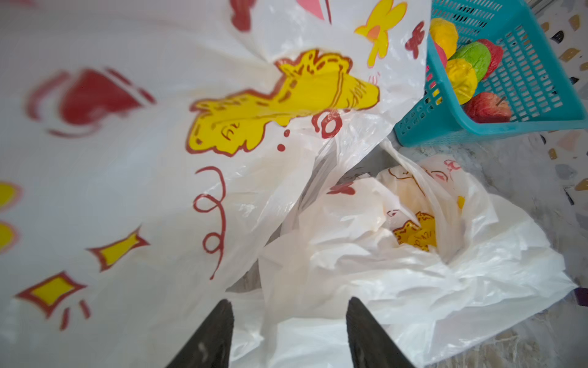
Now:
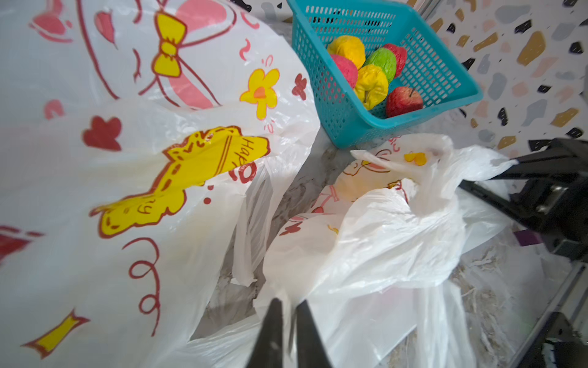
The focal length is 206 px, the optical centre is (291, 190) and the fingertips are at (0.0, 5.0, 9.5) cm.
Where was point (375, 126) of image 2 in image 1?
[465, 128]
